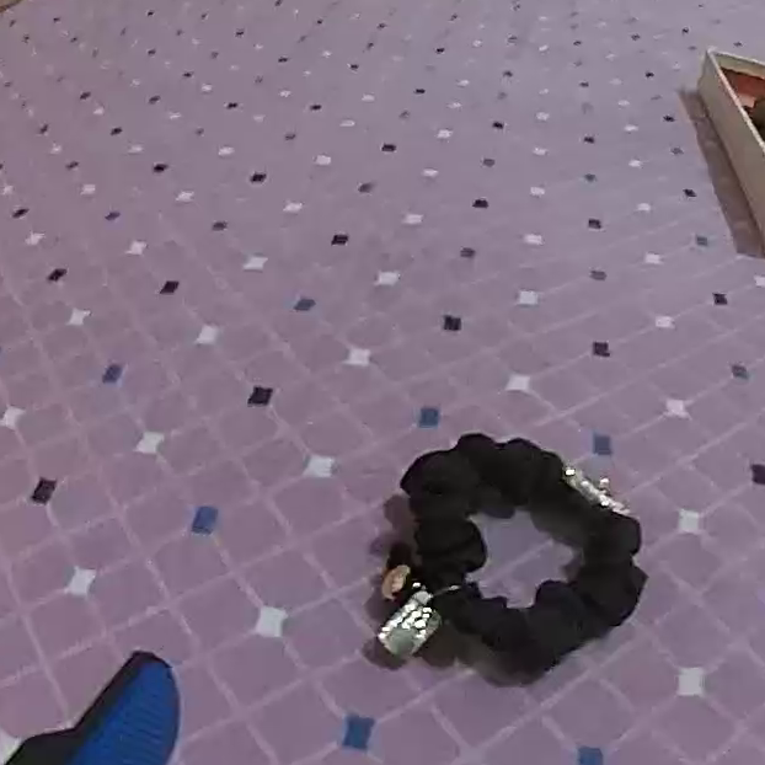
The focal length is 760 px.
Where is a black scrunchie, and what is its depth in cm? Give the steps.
Pixel: (480, 476)
Opposite edges: (401, 485), (626, 617)
Size in the image = sqrt((626 - 401)**2 + (617 - 485)**2) = 261 px
Physical size ~ 6.4 cm
Depth = focal length * physical size / size in the image = 760 * 6.4 / 261 = 18.6 cm
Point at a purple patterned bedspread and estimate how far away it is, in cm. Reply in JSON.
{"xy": [78, 349], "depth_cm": 23.8}
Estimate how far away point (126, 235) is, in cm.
29.2
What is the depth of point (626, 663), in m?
0.180
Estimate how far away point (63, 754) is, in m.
0.078
